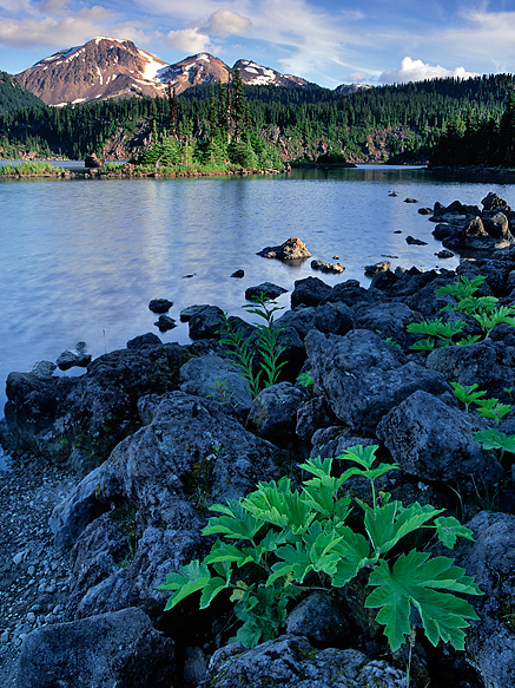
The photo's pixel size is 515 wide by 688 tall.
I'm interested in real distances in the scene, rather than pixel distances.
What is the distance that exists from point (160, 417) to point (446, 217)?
37.5 metres

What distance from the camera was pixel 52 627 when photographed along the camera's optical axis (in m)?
3.01

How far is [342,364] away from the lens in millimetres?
4603

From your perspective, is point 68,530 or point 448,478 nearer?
point 448,478

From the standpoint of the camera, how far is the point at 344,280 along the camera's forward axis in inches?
787

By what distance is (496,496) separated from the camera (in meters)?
3.53

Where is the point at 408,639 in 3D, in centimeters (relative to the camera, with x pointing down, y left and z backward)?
(152, -78, -246)

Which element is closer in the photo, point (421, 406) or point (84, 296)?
point (421, 406)

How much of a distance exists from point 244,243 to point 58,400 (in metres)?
21.1

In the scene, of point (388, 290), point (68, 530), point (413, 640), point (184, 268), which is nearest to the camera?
point (413, 640)

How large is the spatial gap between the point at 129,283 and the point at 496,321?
49.6 ft

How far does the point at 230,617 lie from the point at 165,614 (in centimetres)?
45

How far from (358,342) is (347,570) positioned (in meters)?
2.88

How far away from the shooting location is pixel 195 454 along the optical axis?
14.6 ft

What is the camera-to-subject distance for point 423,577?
2.49 meters

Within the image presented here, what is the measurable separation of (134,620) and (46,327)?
12424 mm

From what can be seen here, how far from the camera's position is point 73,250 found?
2509 cm

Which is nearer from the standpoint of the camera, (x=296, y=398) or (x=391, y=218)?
(x=296, y=398)

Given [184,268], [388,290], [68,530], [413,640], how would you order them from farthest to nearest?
1. [184,268]
2. [388,290]
3. [68,530]
4. [413,640]

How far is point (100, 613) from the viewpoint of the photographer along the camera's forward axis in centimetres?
370

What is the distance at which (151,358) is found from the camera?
7.78 m

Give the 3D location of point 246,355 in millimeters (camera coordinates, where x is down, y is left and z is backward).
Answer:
(192, 179, -8038)

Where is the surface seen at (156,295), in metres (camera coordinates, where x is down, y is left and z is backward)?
(-1.84, 3.78, -17.35)
